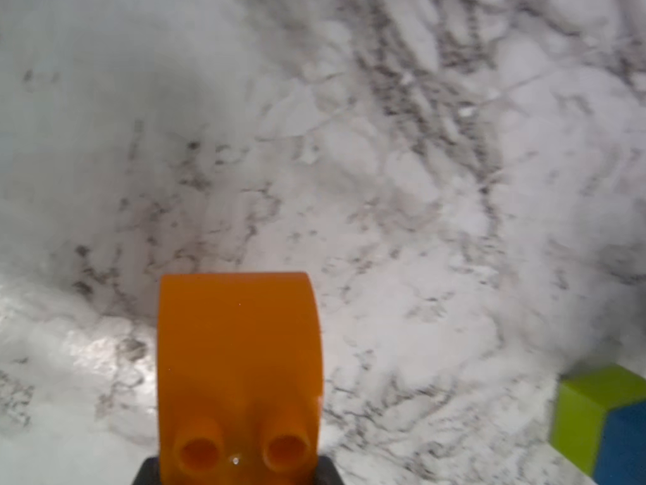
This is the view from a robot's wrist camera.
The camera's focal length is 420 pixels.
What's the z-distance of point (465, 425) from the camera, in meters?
0.186 meters
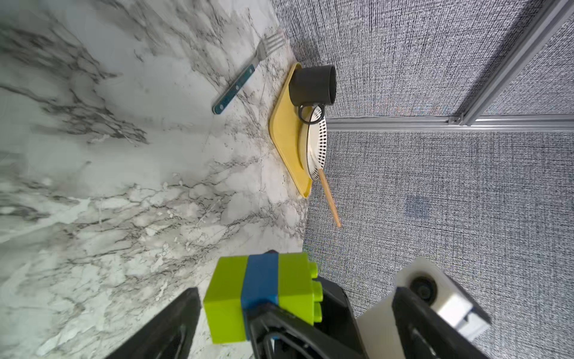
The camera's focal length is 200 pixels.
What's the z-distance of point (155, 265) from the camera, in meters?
0.215 meters
